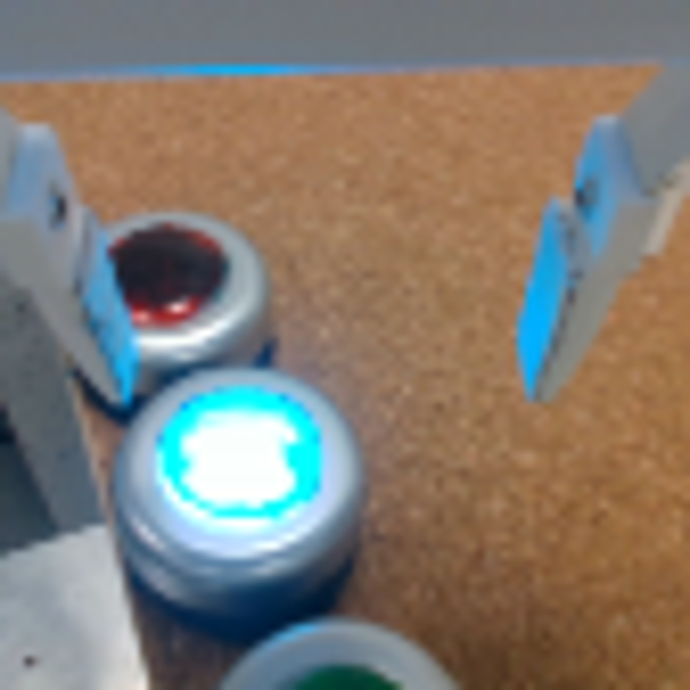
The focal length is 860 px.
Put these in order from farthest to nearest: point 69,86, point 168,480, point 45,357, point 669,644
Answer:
point 69,86
point 45,357
point 669,644
point 168,480

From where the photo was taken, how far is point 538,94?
1.378 feet

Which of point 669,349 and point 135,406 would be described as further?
point 669,349

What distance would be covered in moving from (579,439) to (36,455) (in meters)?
0.176

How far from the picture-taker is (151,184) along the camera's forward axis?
1.202 ft

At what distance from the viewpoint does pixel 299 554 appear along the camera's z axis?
221 mm

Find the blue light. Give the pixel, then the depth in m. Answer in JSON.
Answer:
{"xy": [234, 464], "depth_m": 0.225}

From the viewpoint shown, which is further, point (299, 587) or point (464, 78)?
point (464, 78)

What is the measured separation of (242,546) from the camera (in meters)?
0.217

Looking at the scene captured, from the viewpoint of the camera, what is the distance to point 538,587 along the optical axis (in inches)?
10.00

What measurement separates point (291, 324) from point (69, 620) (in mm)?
127

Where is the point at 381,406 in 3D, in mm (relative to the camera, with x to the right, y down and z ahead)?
(10, 21, 295)

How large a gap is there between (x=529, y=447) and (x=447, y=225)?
0.363 feet

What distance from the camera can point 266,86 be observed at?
418 millimetres

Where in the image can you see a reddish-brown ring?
(176, 291)

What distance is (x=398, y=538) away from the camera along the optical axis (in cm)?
26.3

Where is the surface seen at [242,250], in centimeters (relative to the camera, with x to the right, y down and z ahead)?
(-3.7, -3.2, 28.7)

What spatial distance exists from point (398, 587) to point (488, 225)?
165 mm

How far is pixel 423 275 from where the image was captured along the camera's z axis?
13.26 inches
